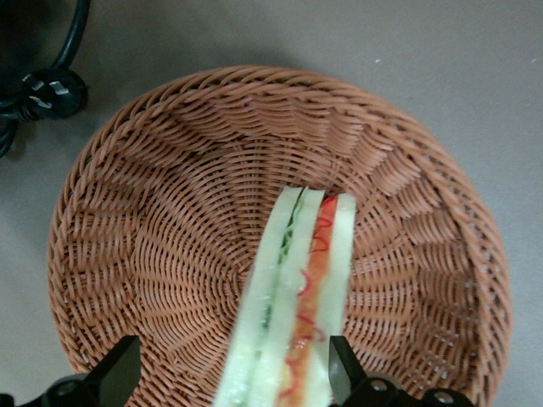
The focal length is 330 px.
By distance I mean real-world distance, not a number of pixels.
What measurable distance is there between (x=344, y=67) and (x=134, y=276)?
0.716 feet

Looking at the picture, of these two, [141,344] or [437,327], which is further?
[141,344]

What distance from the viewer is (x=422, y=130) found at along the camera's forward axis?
0.562 feet

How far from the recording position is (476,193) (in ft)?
0.570

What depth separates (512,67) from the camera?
0.205 metres

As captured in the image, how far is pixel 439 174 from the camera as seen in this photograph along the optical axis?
0.572 feet

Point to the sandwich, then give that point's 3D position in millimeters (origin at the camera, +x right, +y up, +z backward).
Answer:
(293,315), at (9, -49, -151)

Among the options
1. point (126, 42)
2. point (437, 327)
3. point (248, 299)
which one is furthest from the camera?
point (126, 42)

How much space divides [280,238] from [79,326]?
0.169 meters

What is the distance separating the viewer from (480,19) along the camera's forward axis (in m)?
0.204

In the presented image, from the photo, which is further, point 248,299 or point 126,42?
point 126,42

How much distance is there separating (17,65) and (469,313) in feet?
1.219

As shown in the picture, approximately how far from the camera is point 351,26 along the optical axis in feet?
0.717

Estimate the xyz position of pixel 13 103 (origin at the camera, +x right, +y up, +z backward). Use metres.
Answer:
(-0.190, 0.077, -0.239)

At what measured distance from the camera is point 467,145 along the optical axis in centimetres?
21.6

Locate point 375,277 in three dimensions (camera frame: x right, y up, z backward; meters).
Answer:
(0.069, -0.047, -0.222)

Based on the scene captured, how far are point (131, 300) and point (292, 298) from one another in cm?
15.8

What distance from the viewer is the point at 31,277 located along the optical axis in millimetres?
301
